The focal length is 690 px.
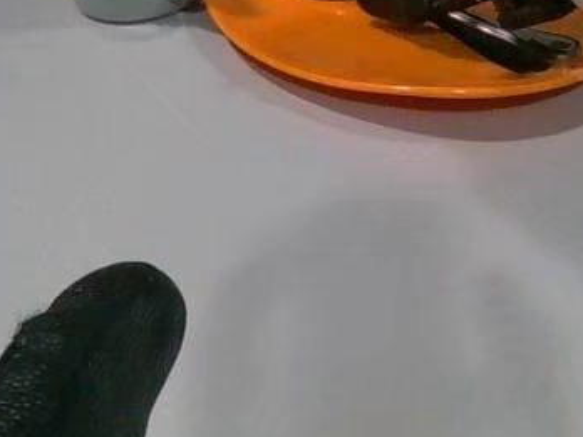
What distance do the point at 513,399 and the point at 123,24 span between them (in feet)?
0.917

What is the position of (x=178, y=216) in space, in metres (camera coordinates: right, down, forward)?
(-0.041, 0.000, 0.254)

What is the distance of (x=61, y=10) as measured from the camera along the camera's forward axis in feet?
1.268

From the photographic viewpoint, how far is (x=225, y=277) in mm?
229

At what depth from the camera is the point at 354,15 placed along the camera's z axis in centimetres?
34.3

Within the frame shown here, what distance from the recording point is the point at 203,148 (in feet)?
0.928

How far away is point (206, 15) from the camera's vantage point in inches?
14.34

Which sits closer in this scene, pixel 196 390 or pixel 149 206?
pixel 196 390

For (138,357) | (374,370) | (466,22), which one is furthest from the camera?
(466,22)

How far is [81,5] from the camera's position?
365 mm

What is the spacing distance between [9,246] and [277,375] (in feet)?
0.379

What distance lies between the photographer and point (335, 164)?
26.6cm

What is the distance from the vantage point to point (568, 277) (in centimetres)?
21.4

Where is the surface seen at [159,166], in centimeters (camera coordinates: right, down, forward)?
(-5.2, -2.0, 27.6)

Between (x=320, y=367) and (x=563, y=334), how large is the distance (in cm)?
7.3

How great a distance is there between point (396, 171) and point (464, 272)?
5.6cm

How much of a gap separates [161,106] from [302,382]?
160 mm

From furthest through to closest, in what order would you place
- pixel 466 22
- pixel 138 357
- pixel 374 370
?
pixel 466 22 → pixel 374 370 → pixel 138 357

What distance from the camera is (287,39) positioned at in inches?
12.81

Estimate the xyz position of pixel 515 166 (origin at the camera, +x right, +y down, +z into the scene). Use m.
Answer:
(0.084, -0.019, 0.255)

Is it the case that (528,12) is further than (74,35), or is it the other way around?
(74,35)

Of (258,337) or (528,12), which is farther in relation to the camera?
(528,12)

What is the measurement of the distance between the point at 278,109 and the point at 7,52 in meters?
0.155
